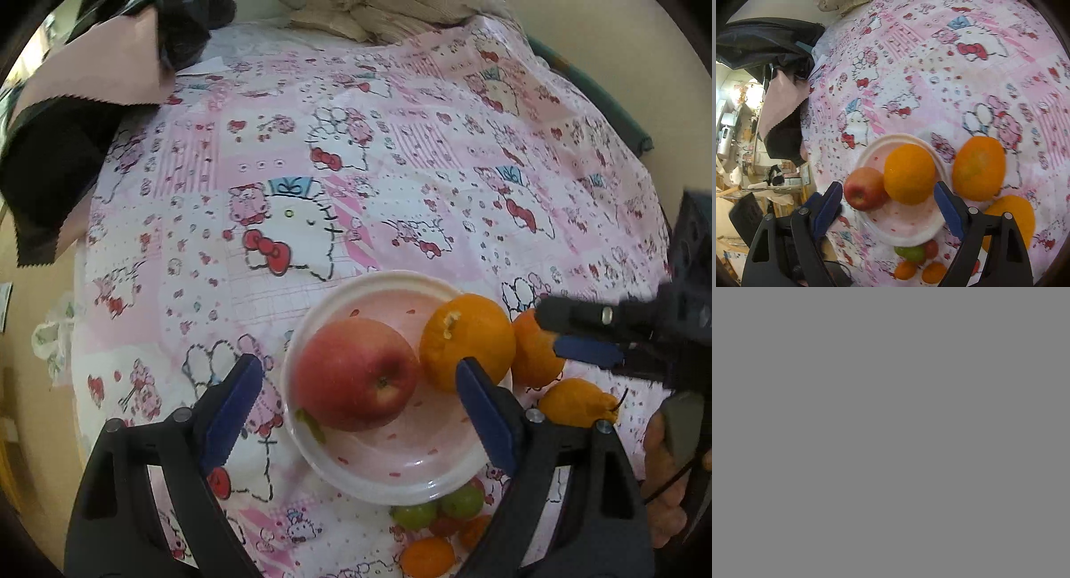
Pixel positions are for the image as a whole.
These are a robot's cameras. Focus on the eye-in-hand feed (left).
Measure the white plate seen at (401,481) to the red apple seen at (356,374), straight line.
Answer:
Around 11.1 cm.
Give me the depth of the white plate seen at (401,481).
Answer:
Around 17.4 cm.
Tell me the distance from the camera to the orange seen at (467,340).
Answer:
Around 18.3 cm.
